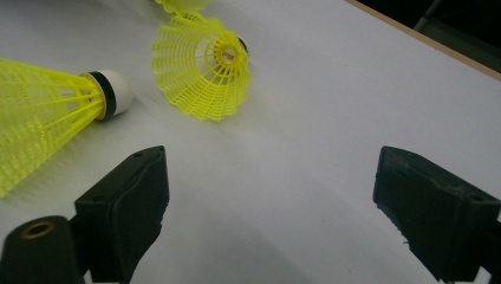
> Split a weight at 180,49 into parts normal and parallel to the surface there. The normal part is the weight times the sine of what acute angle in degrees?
7°
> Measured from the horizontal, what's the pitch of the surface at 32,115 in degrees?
52°
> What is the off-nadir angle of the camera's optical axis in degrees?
42°
